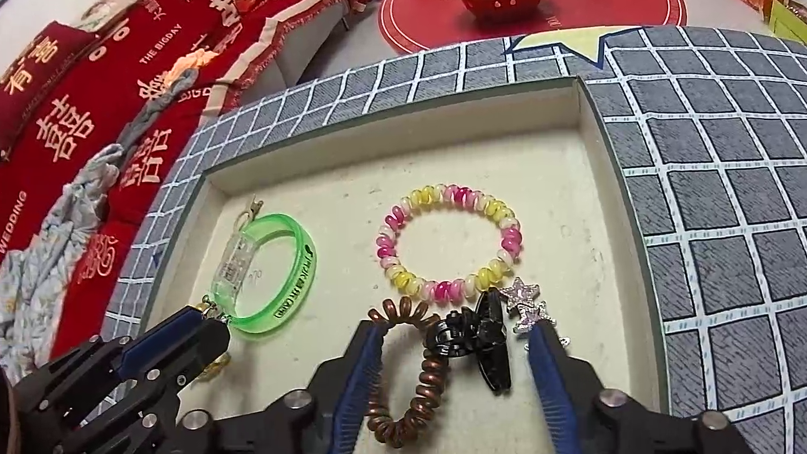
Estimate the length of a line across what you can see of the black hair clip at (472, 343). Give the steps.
Real size: about 2.9 cm
Opposite edges: (430, 350), (506, 338)
Apparent size = sqrt((506 - 430)^2 + (350 - 338)^2) = 77 px
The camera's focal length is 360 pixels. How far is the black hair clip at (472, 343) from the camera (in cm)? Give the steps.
Distance = focal length * real size / apparent size = 360 * 2.9 / 77 = 13.6 cm
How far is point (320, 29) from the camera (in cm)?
145.7
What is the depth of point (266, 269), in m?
0.20
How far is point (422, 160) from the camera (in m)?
0.21
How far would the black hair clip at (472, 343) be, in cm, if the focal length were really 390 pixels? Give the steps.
Distance = focal length * real size / apparent size = 390 * 2.9 / 77 = 14.7 cm
